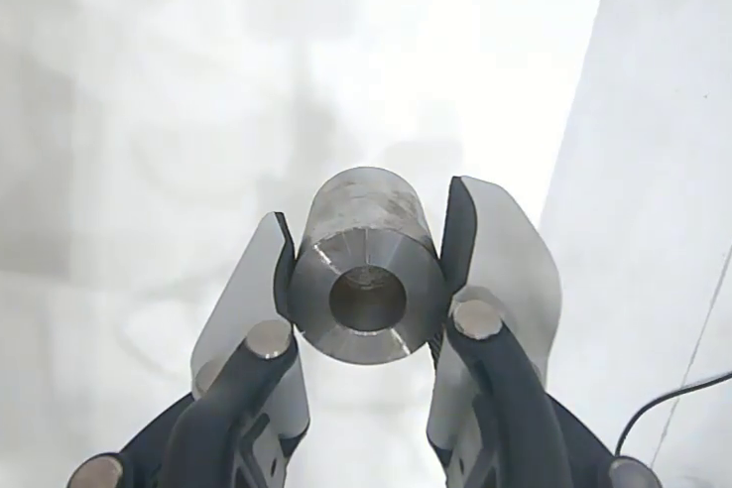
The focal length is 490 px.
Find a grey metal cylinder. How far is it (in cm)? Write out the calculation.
Position in the image: (365, 263)
Endpoints: (298, 248), (446, 288)
Apparent size = √((446 - 298)² + (288 - 248)²) = 153 px
Real size ≈ 3.1 cm
Distance from the camera = focal length · real size / apparent size = 490 · 3.1 / 153 = 9.9 cm
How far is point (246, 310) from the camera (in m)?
0.093
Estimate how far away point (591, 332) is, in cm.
77.0
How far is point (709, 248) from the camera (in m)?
0.723
